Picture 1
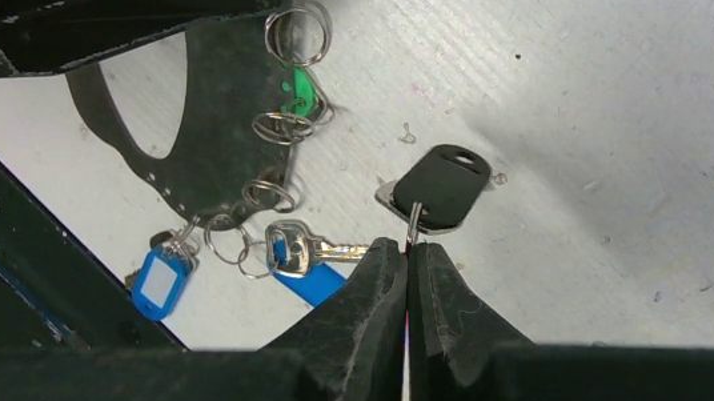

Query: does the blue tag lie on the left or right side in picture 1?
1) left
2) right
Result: 1
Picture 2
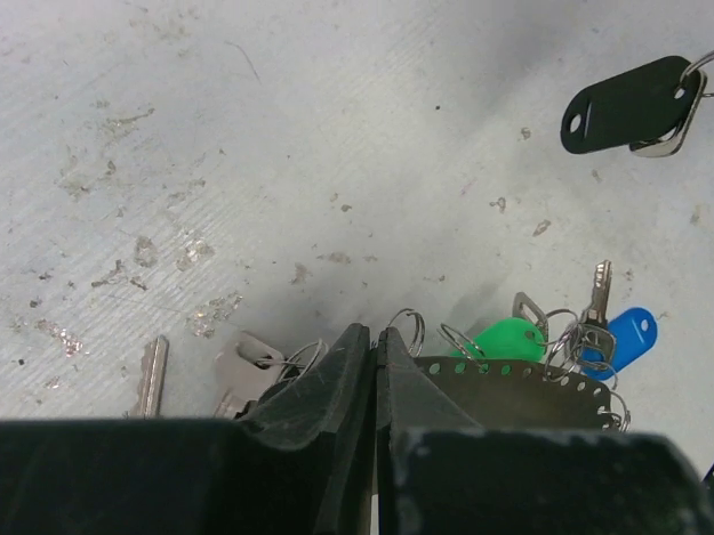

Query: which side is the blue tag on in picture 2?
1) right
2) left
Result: 1
